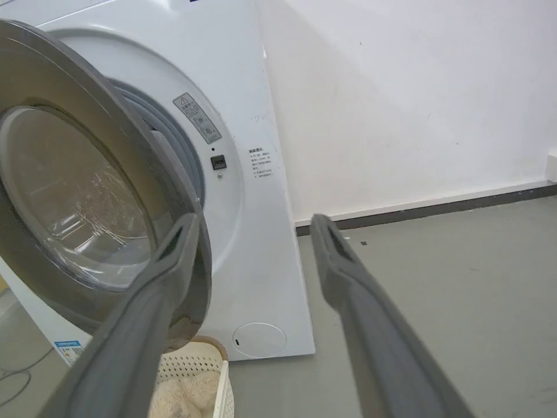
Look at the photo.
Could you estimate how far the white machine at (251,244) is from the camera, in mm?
498 mm.
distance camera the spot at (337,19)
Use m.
0.795 m.
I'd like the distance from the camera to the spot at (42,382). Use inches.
27.0 in.
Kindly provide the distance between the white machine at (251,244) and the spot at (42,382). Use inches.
29.3 in.
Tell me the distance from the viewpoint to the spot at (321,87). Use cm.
87.1 cm.
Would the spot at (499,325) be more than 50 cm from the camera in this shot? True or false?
True.
